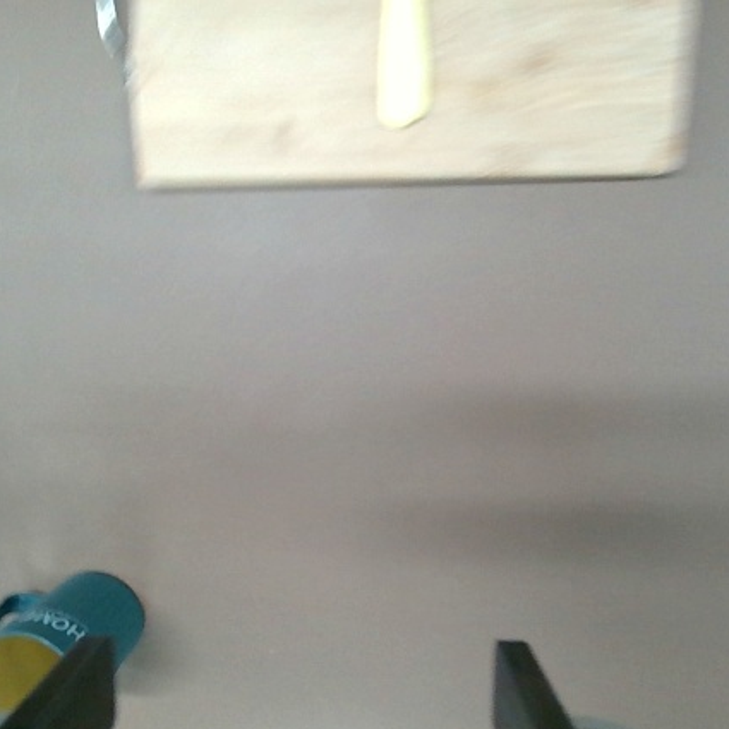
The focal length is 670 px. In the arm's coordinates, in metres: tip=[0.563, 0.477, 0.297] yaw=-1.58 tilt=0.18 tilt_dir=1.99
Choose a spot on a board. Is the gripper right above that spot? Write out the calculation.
Board: at (539, 102)
Going straight down, the gripper lands at: (405, 419)
Offset right in the image ≈ 0.080 m
Offset up in the image ≈ 0.195 m
Image right, in the arm's axes = (cos(yaw), sin(yaw)) = (cos(-1.58), sin(-1.58)) = (-0.009, -1.000)
Image up, in the arm's axes = (-sin(yaw), cos(yaw)) = (1.000, -0.009)
Move = offset right * image right + offset up * image up = 0.080 * (-0.009, -1.000) + 0.195 * (1.000, -0.009) = (0.194, -0.082) m
Target = tip + move = (0.563, 0.477) + (0.194, -0.082) = (0.757, 0.395) m
Distance to move = sqrt(0.194^2 + (-0.082)^2) = 0.211 m
Lined up (within 0.02 m)? 0.211 >= 0.02, so no
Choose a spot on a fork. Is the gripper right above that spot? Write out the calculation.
Fork: at (405, 71)
Going straight down, the gripper lands at: (405, 419)
Offset right in the image ≈ 0.003 m
Offset up in the image ≈ 0.214 m
Image right, in the arm's axes = (cos(yaw), sin(yaw)) = (cos(-1.58), sin(-1.58)) = (-0.009, -1.000)
Image up, in the arm's axes = (-sin(yaw), cos(yaw)) = (1.000, -0.009)
Move = offset right * image right + offset up * image up = 0.003 * (-0.009, -1.000) + 0.214 * (1.000, -0.009) = (0.214, -0.005) m
Target = tip + move = (0.563, 0.477) + (0.214, -0.005) = (0.777, 0.472) m
Distance to move = sqrt(0.214^2 + (-0.005)^2) = 0.214 m
Lined up (within 0.02 m)? 0.214 >= 0.02, so no
